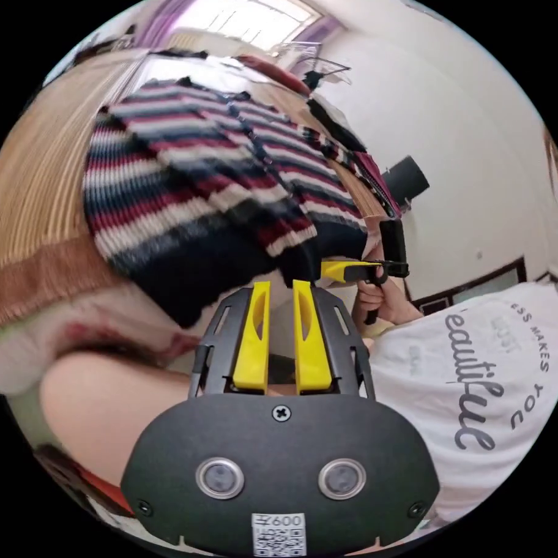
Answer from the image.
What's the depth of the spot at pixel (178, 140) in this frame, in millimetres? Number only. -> 229
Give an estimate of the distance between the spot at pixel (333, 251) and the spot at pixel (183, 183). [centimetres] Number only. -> 37.2
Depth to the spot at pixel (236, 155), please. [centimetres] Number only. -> 30.4
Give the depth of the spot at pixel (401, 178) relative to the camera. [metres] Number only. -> 2.144
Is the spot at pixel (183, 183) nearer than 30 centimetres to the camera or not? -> yes
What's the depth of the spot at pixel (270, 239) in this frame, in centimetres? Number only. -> 26.1
